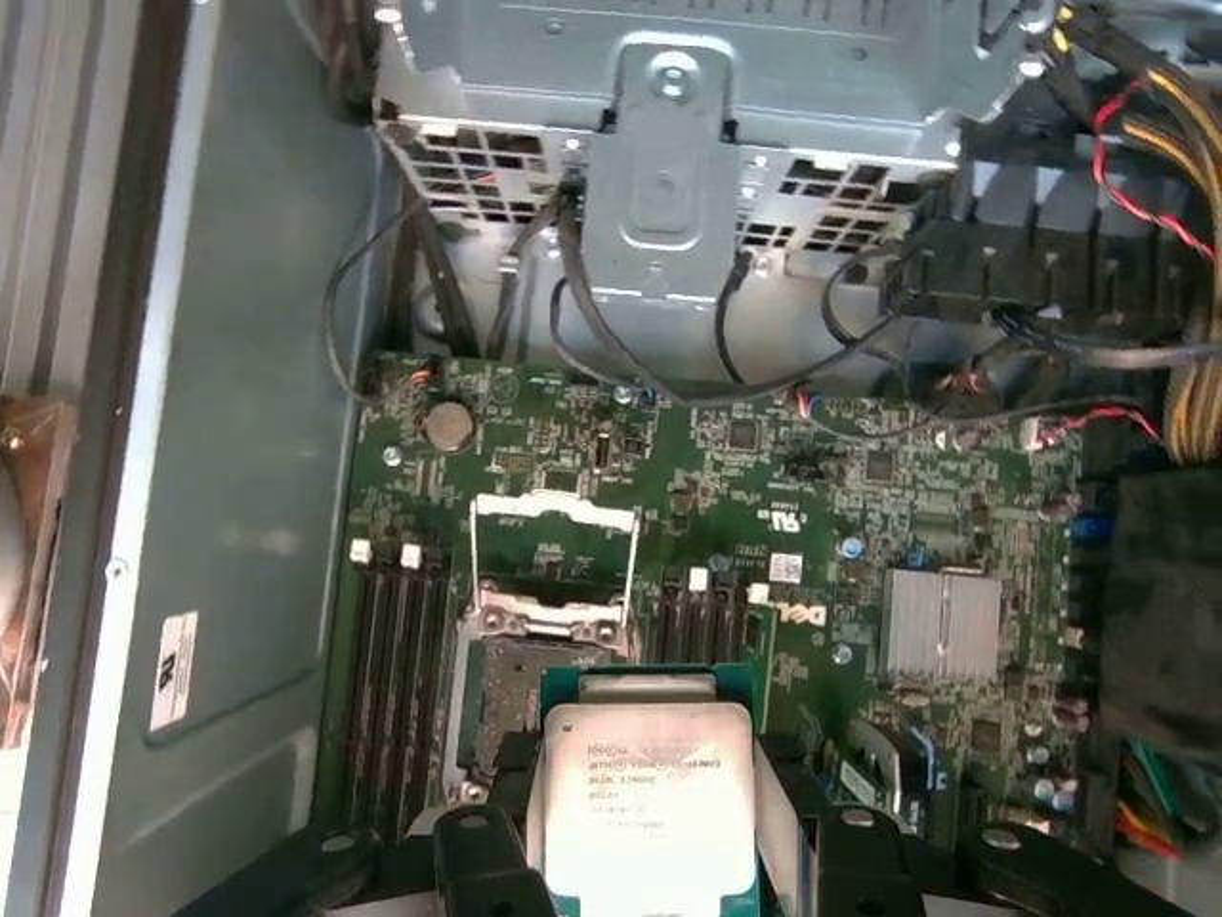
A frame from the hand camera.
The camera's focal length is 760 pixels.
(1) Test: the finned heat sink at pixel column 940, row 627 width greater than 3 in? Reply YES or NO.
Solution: NO
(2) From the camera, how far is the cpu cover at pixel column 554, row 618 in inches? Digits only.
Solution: 12.0
